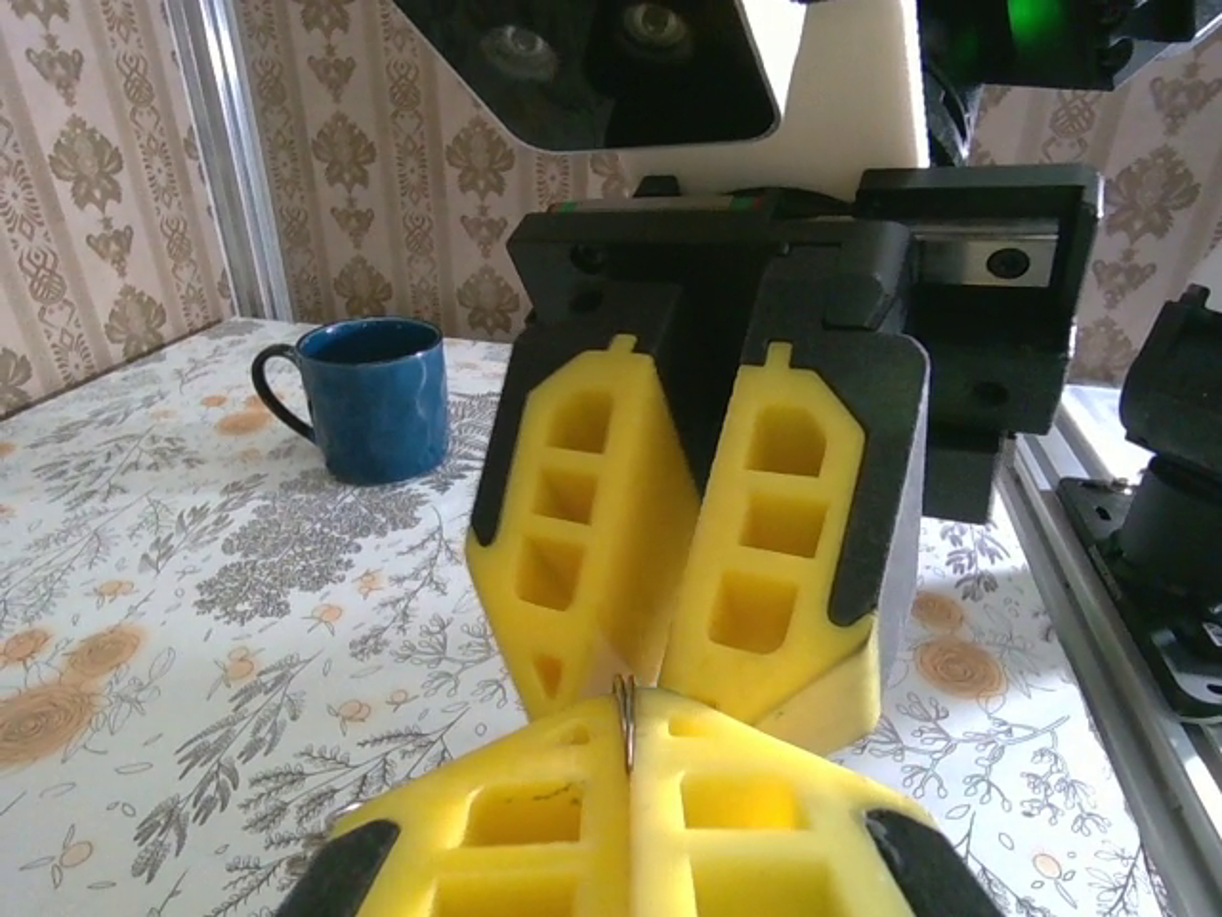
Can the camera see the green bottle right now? No.
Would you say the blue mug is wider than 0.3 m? No.
